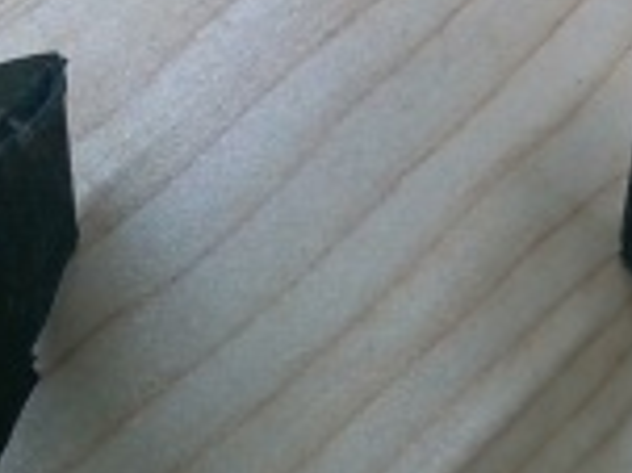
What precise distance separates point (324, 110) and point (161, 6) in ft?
0.09

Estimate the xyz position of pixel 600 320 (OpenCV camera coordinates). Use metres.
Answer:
(0.032, 0.009, 0.104)

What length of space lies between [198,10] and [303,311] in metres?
0.04

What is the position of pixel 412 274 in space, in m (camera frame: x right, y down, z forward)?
(0.011, 0.004, 0.105)

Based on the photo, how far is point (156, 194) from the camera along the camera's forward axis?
10.7cm

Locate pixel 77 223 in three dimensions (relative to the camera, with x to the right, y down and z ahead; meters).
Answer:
(-0.028, -0.002, 0.105)

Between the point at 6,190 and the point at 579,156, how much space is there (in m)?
0.07

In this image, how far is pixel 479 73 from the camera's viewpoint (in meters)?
0.11

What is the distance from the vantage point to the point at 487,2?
117 mm

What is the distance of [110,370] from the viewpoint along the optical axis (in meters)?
0.10

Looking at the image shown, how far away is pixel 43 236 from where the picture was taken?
8.5 cm

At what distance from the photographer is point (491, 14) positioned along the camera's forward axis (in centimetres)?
11.7

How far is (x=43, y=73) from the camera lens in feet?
0.28

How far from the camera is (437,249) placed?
106 millimetres

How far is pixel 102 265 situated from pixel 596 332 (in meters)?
0.06

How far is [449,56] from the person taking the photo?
11.4 cm
